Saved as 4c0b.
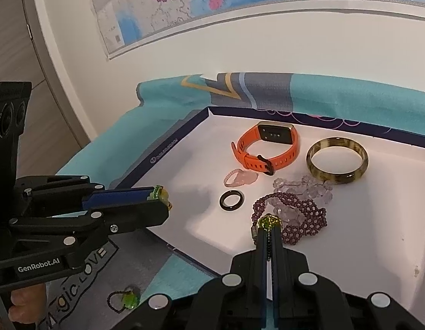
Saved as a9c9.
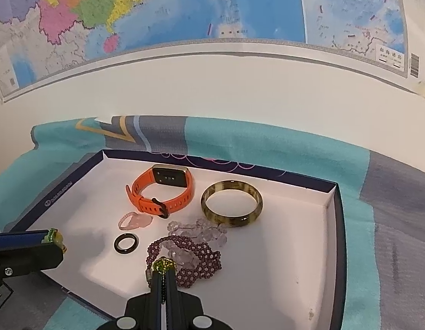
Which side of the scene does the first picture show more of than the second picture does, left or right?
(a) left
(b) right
a

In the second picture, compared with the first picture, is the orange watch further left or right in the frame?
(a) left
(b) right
a

